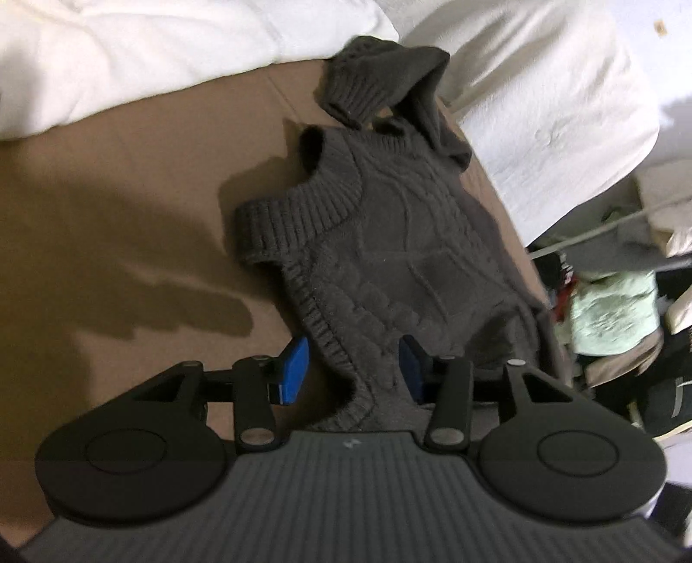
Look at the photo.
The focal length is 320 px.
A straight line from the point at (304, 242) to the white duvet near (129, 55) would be 190 millimeters long.
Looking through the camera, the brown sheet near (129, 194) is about 156 millimeters away.
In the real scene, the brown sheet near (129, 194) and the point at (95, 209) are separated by 24 millimeters, point to point.
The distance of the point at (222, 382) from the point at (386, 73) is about 369 millimeters.
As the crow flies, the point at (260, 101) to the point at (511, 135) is 706 millimeters.
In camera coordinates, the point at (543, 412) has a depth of 64 millimeters.
